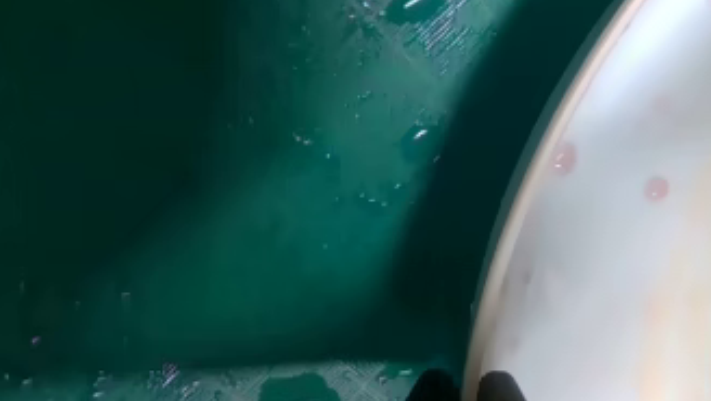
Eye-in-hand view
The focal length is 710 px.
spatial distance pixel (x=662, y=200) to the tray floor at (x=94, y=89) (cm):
7.7
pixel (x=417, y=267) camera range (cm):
10.2
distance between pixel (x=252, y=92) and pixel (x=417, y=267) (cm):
3.4
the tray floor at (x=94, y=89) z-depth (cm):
8.8
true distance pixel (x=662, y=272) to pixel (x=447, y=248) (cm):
3.3
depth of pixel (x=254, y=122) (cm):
9.2
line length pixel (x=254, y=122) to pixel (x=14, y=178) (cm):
2.8
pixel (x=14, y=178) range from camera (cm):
8.9
